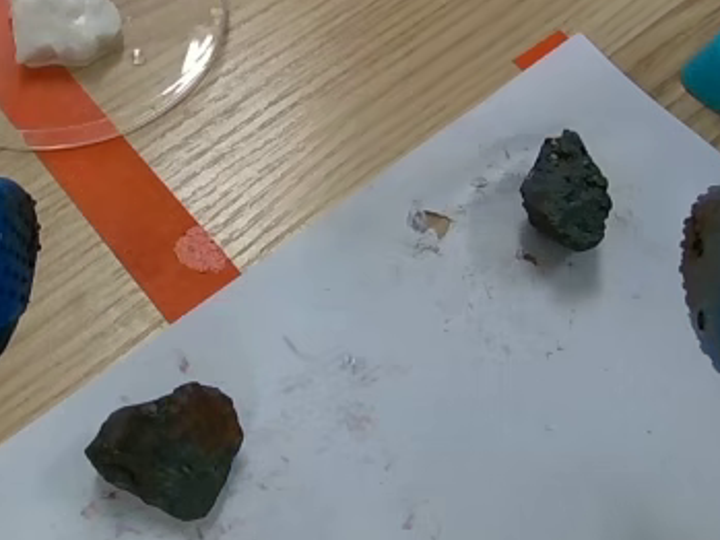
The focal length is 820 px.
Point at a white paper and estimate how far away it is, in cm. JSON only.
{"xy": [446, 530], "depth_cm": 15.8}
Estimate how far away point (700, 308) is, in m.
0.108
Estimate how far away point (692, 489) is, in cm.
16.3
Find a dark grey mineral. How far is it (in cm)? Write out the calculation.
Location: (566, 192)
Edges: (539, 154), (594, 246)
Apparent span = sqrt((594 - 539)**2 + (246 - 154)**2) = 107 px
Real span ~ 2.4 cm
Distance = focal length * real span / apparent span = 820 * 2.4 / 107 = 18.4 cm
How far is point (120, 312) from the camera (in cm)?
18.0
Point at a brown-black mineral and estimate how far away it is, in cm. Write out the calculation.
Location: (168, 450)
Edges: (115, 410), (230, 471)
Apparent span = sqrt((230 - 115)**2 + (471 - 410)**2) = 130 px
Real span ~ 2.5 cm
Distance = focal length * real span / apparent span = 820 * 2.5 / 130 = 15.8 cm
